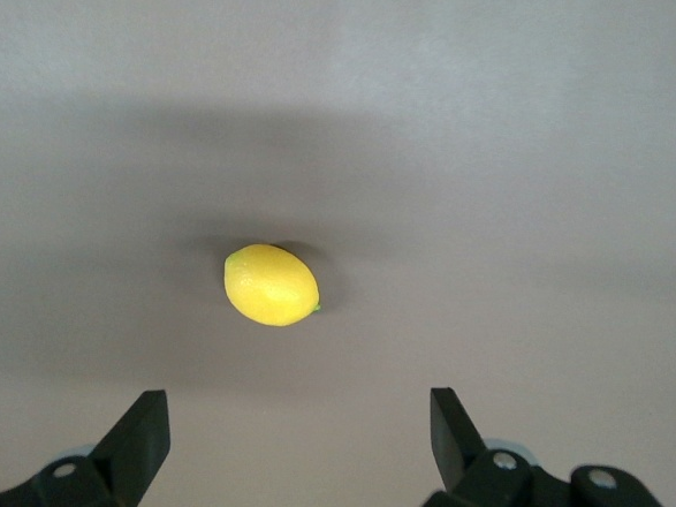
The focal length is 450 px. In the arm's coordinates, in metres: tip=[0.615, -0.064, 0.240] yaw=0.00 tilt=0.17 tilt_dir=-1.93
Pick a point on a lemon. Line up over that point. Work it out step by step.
Lemon: at (270, 282)
Spot straight below the gripper: (330, 231)
Offset right in the image: about -0.045 m
Offset up in the image: about -0.030 m
Image right, in the arm's axes = (cos(yaw), sin(yaw)) = (cos(0.00), sin(0.00)) = (1.000, 0.000)
Image up, in the arm's axes = (-sin(yaw), cos(yaw)) = (0.000, 1.000)
Move = offset right * image right + offset up * image up = -0.045 * (1.000, 0.000) + (-0.030) * (0.000, 1.000) = (-0.045, -0.030) m
Target = tip + move = (0.615, -0.064) + (-0.045, -0.030) = (0.570, -0.094) m
Distance to move = sqrt((-0.045)^2 + (-0.030)^2) = 0.054 m
Lined up already (within 0.02 m)? 0.054 >= 0.02, so no
